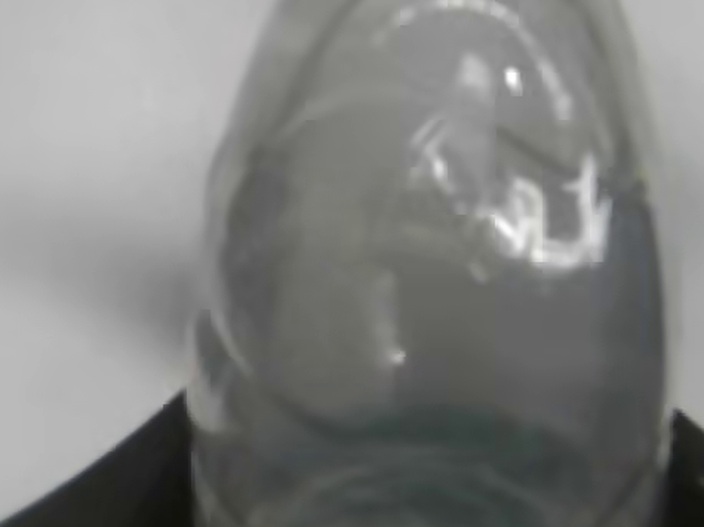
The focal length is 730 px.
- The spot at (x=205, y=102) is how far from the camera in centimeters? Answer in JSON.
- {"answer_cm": 13.9}
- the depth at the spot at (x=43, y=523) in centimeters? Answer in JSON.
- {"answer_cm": 7.7}
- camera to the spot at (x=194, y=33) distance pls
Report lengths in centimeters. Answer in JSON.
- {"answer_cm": 13.5}
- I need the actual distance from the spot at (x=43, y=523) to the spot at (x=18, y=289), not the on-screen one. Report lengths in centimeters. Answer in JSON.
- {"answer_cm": 9.0}
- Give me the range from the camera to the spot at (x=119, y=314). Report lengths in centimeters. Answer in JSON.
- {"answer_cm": 15.6}
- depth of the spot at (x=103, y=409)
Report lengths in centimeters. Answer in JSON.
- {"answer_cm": 16.4}
